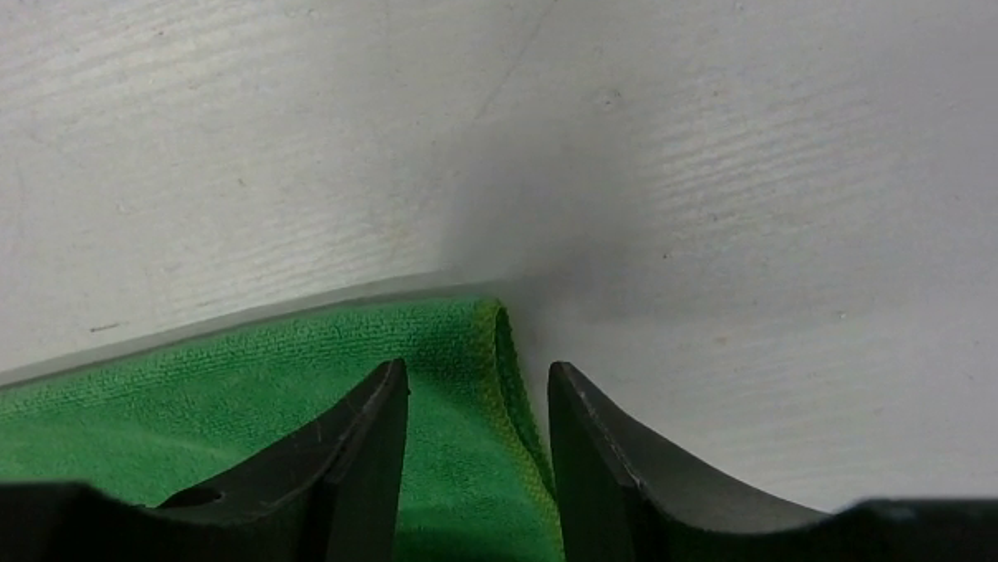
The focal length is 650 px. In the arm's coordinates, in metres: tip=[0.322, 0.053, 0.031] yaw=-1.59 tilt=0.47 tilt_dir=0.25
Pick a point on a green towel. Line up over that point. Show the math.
Green towel: pixel (478, 554)
Going straight down, the gripper lands at: (484, 349)
Error right in the image ≈ -0.004 m
Error up in the image ≈ -0.077 m
Image right, in the arm's axes = (cos(yaw), sin(yaw)) = (cos(-1.59), sin(-1.59)) = (-0.019, -1.000)
Image up, in the arm's axes = (-sin(yaw), cos(yaw)) = (1.000, -0.019)
Move = error right * image right + error up * image up = -0.004 * (-0.019, -1.000) + (-0.077) * (1.000, -0.019) = (-0.077, 0.005) m
Target = tip + move = (0.322, 0.053) + (-0.077, 0.005) = (0.245, 0.058) m
Distance to move = sqrt((-0.077)^2 + 0.005^2) = 0.077 m
Already lined up (within 0.02 m)? 0.077 >= 0.02, so no
